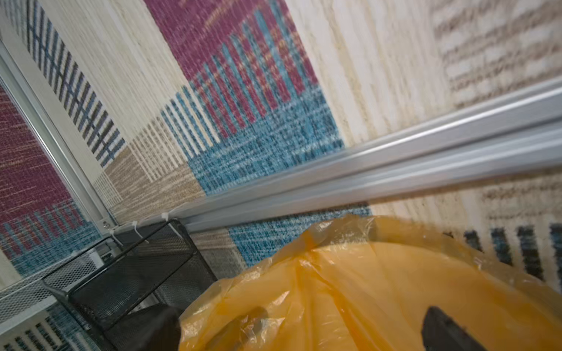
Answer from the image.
Input: How big is the depth gap between the spot at x=99, y=97 and the spot at x=323, y=110?
A. 289 mm
B. 172 mm
Output: B
Input: What distance is the spot at x=216, y=92 from the camera at?
A. 582 mm
B. 900 mm
C. 376 mm
D. 243 mm
Output: D
Input: What margin of depth does the spot at x=364, y=188 have over the spot at x=342, y=14?
A. 15 mm
B. 25 mm
C. 9 mm
Output: B
Input: Could you tell me how far apart the spot at x=364, y=188 and the spot at x=216, y=92 really are?
A. 158 mm
B. 106 mm
Output: A
Input: How far is the spot at x=99, y=97 to the spot at x=354, y=51?
A. 352 mm
B. 218 mm
Output: A
Input: How far is the spot at x=313, y=311 located from the spot at x=342, y=14?
A. 276 mm
B. 189 mm
C. 130 mm
D. 403 mm
Output: B
Input: I want to know how far the spot at x=354, y=51 is from the camera.
A. 161 mm
B. 90 mm
C. 28 mm
D. 50 mm
Output: A
Input: Estimate depth: the spot at x=313, y=311.
A. 741 mm
B. 365 mm
C. 180 mm
D. 88 mm
Output: C
